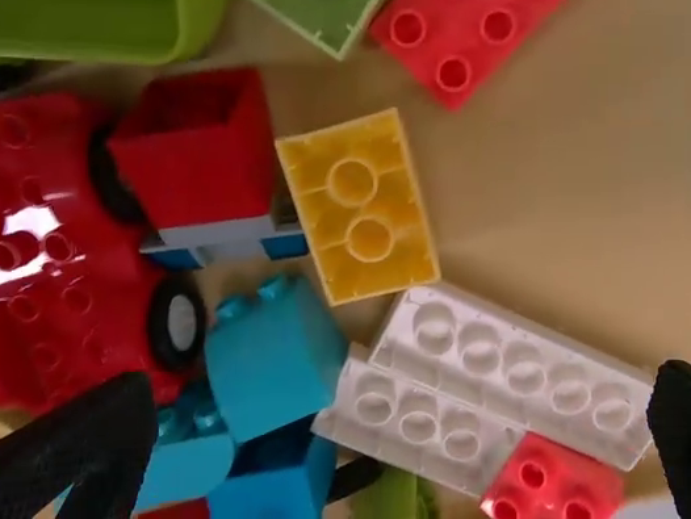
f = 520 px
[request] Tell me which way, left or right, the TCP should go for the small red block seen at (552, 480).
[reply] right
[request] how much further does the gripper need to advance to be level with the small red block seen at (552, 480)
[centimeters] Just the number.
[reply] 3.6
